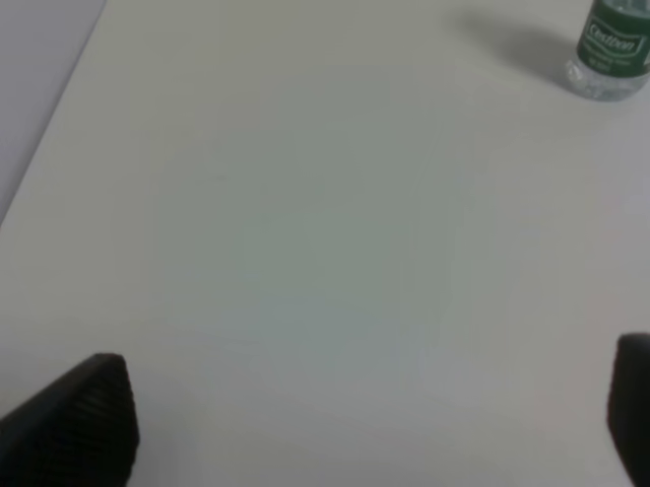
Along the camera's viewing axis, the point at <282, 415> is 13 inches out.
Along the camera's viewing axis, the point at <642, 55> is 17 inches out.
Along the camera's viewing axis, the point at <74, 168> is 18 inches out.
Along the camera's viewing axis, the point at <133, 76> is 21 inches out.
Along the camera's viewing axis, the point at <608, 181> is 17 inches out.
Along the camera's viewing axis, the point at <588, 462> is 12 inches out.
